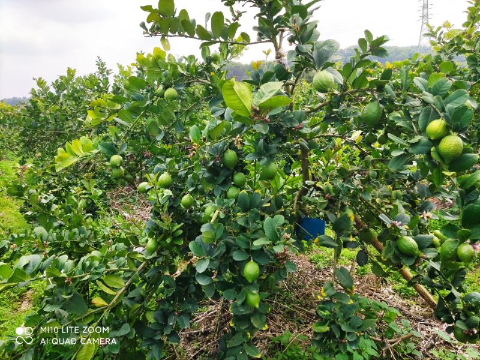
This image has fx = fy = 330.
Checking: how far is the green leaf at (237, 96) from my camera right now? Roughly is fine.
Answer: 0.72 meters
Going by depth from the camera, is point (465, 116) the nearer one relative to the tree branch at (208, 41)? True or false?
Answer: true
how far is the tree branch at (208, 41) from the green lemon at (450, 147) in real life
Roughly is fine.
Answer: 0.79 meters
Depth check: is the green lemon at (450, 147) in front of point (332, 197) from the camera's point of view? True or false?
Answer: true
Give me the range from the camera to point (174, 201). Roughly is fine.
Answer: 1.09 meters
For the log: distance between the green leaf at (237, 96) and point (332, 197)? Roughly is fine.
Answer: 0.53 meters
